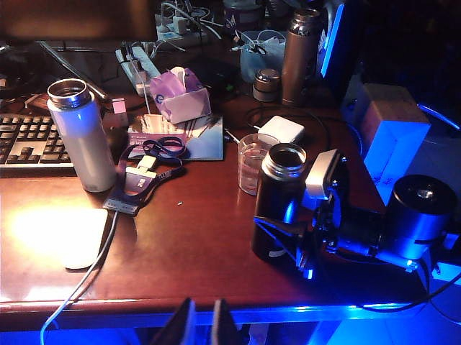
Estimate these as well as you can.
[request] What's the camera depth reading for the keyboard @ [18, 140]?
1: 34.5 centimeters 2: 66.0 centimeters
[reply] 2
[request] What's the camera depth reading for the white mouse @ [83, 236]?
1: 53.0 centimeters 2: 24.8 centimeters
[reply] 1
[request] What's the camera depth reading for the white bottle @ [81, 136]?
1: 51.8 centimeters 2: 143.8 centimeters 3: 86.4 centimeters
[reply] 1
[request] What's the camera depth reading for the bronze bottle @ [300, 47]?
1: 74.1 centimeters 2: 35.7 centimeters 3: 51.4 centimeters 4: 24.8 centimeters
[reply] 1
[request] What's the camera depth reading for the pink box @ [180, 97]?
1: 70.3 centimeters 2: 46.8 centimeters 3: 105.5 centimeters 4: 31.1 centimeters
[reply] 1
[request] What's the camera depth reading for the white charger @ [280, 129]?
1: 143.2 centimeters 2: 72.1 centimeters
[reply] 2
